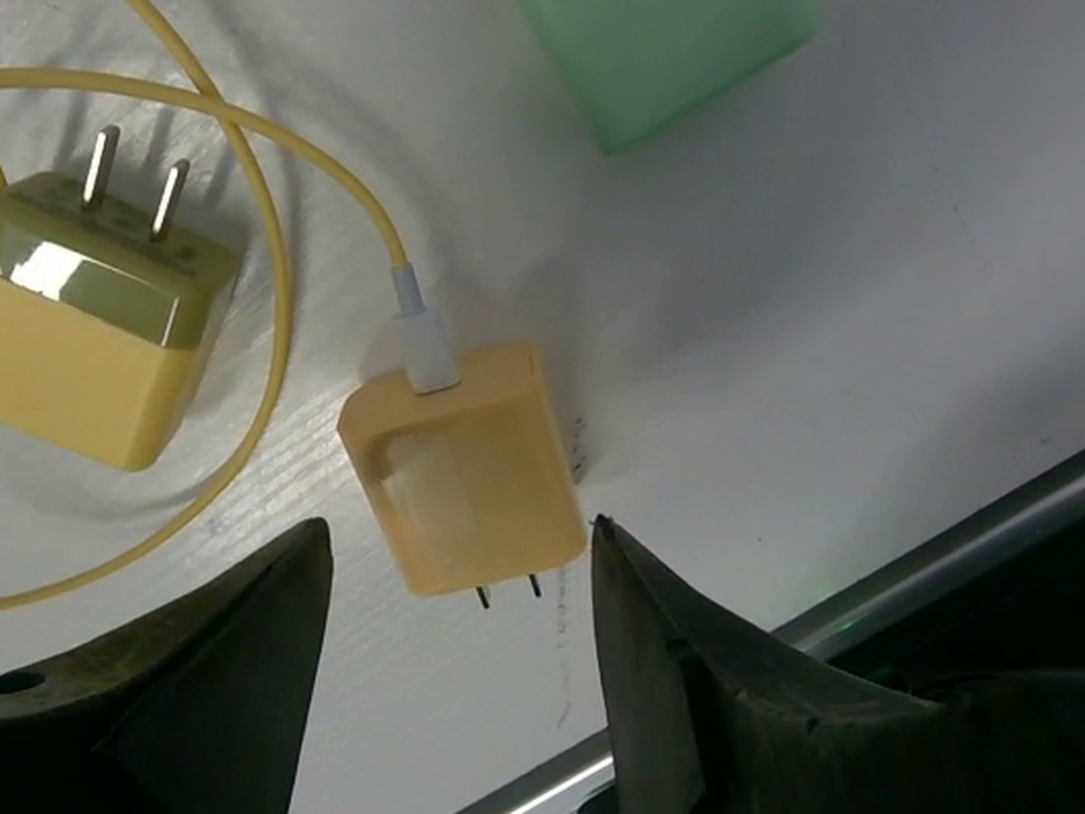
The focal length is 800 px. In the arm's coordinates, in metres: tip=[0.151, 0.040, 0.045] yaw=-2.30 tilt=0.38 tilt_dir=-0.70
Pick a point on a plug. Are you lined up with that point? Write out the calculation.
Plug: pixel (463, 469)
Spot straight below the gripper: (461, 509)
Error right in the image ~ 0.000 m
Error up in the image ~ 0.008 m
Image right, in the arm's axes = (cos(yaw), sin(yaw)) = (cos(-2.30), sin(-2.30)) = (-0.666, -0.746)
Image up, in the arm's axes = (-sin(yaw), cos(yaw)) = (0.746, -0.666)
Move = error right * image right + error up * image up = 0.000 * (-0.666, -0.746) + 0.008 * (0.746, -0.666) = (0.006, -0.005) m
Goal = tip + move = (0.151, 0.040) + (0.006, -0.005) = (0.157, 0.035) m
Length of the move = sqrt(0.006**2 + (-0.005)**2) = 0.008 m
Lined up (within 0.02 m)? 0.008 < 0.02, so yes
